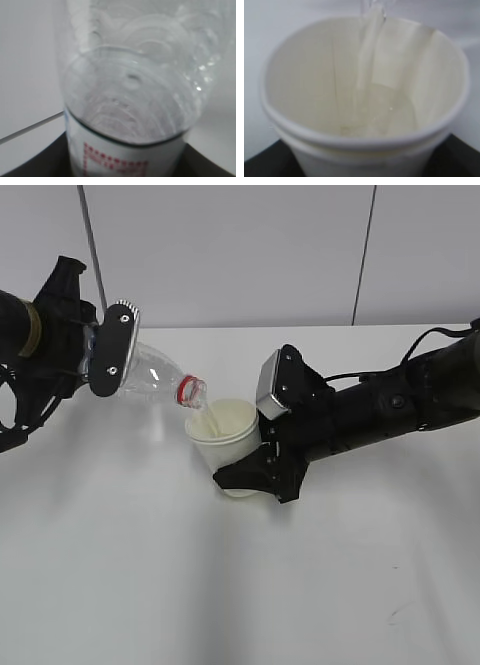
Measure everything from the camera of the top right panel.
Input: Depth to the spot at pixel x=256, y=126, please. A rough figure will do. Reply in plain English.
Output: The spot at pixel x=256, y=126 sits 7 in from the camera.
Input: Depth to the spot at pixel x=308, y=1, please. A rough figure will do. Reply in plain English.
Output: The spot at pixel x=308, y=1 sits 11 in from the camera.
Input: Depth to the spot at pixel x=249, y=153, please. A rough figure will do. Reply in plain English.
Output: The spot at pixel x=249, y=153 sits 6 in from the camera.
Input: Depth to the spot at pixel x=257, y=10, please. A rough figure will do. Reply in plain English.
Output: The spot at pixel x=257, y=10 sits 10 in from the camera.
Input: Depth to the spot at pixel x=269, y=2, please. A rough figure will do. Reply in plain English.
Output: The spot at pixel x=269, y=2 sits 11 in from the camera.
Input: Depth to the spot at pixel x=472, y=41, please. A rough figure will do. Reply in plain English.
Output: The spot at pixel x=472, y=41 sits 9 in from the camera.
